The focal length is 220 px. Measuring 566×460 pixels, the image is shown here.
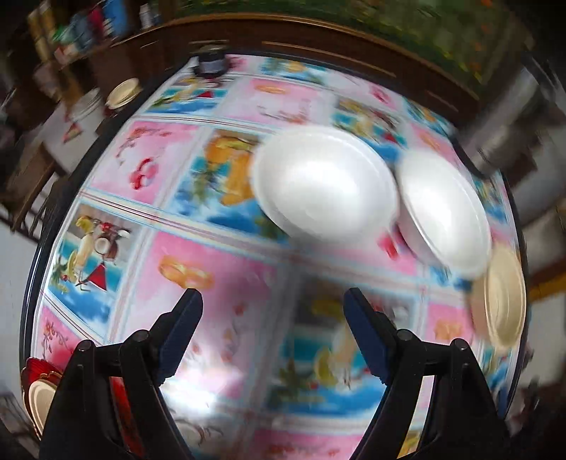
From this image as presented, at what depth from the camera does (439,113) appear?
33.4 centimetres

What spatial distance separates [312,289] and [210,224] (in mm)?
111

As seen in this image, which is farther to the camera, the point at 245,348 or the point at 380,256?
the point at 380,256

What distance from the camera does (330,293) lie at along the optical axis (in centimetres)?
18.2

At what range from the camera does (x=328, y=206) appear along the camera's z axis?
0.216 m

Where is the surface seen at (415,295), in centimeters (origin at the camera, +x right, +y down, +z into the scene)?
(14.8, 6.6, 18.3)

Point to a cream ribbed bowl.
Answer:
(502,297)

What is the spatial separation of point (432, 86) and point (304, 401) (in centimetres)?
129.5

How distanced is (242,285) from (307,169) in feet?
0.436

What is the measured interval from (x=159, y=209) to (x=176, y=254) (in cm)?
5.5

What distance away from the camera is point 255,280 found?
0.602 feet

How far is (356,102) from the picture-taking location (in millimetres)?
297

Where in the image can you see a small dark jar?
[212, 65]

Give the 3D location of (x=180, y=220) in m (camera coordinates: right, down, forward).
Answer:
(-0.089, -0.011, 0.201)

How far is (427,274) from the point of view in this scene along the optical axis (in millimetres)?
192

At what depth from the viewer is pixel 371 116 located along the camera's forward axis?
0.937 ft

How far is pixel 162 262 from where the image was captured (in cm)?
18.4

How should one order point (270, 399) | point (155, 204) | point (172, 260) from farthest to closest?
point (155, 204), point (172, 260), point (270, 399)

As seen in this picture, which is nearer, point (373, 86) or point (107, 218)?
point (107, 218)

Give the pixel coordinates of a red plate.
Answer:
(34, 368)

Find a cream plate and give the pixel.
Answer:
(39,396)
